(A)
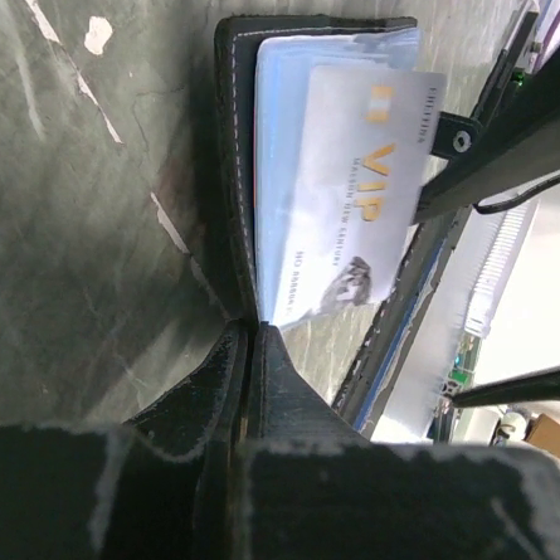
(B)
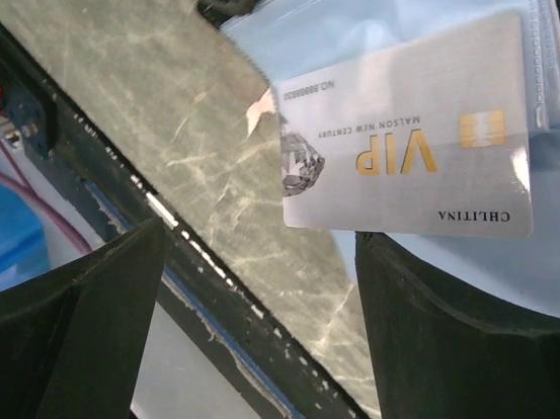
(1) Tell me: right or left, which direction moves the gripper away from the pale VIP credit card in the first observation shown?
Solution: left
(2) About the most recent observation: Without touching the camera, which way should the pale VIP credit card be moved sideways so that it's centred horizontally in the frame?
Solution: left
